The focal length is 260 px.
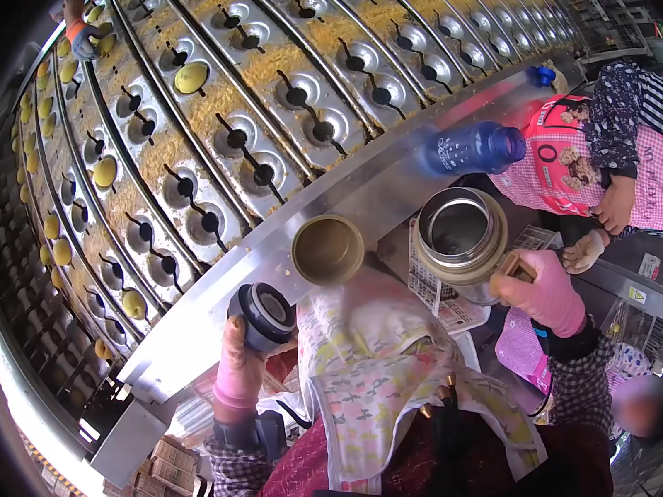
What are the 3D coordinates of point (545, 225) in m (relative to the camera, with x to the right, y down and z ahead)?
(1.536, -0.181, 1.355)

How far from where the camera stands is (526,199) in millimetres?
660

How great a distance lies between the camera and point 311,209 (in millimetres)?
451

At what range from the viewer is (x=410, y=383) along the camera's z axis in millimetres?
231

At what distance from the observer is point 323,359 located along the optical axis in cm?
38.9

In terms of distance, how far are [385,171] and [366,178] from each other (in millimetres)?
39

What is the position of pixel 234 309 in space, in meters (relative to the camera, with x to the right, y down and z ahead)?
(-0.115, 0.070, 0.277)

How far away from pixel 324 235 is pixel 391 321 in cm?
19.1

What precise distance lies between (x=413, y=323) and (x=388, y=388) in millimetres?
163

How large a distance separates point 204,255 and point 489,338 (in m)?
1.74

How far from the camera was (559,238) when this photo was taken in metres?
1.11

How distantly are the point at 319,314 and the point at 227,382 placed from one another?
247 mm

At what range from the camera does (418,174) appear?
47.1 cm

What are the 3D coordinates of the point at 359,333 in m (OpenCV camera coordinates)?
(0.043, 0.134, 0.385)

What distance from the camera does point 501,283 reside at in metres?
0.21

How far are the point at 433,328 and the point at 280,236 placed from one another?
0.32 m

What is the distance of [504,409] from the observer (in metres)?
0.17

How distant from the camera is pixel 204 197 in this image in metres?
0.44
